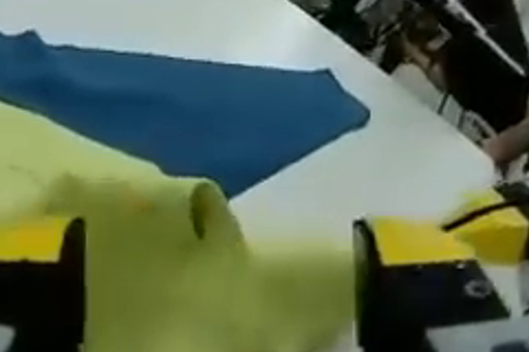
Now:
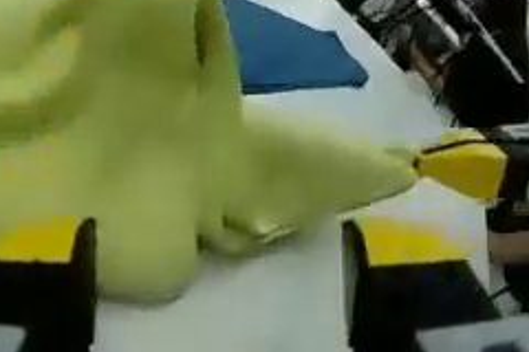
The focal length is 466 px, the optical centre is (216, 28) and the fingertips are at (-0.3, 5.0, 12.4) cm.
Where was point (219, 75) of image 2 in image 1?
[221, 242]
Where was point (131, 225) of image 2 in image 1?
out of view
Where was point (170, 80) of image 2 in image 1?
[173, 254]
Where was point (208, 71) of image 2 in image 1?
[209, 241]
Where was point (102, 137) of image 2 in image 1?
[119, 328]
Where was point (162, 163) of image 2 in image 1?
[182, 332]
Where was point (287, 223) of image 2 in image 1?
[311, 343]
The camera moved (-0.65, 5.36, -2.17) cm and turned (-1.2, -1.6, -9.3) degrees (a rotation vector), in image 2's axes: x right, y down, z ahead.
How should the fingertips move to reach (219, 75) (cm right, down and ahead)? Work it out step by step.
In image 1: (221, 242)
Lens distortion: too large to triangulate
Depth: about 16.6 cm
Right of the camera = (x - centre x) * depth / focal length = (219 - 216) * 16.6 / 466 = 0.1 cm
Down from the camera = (y - centre y) * depth / focal length = (75 - 28) * 16.6 / 466 = 1.7 cm
Offset = (right, down, depth) - fingertips = (0.1, 1.7, 16.6) - (-0.3, 5.0, 12.4) = (0.4, -3.3, 4.2) cm
Between the fingers? no
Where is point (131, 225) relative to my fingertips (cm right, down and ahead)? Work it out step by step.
In image 1: out of view, so can't triangulate
Depth: about 14.3 cm
Right of the camera: about -2.8 cm
Down from the camera: about 6.6 cm
Offset = (right, down, depth) - fingertips = (-2.8, 6.6, 14.3) - (-0.3, 5.0, 12.4) = (-2.5, 1.6, 1.9) cm
Between the fingers? no
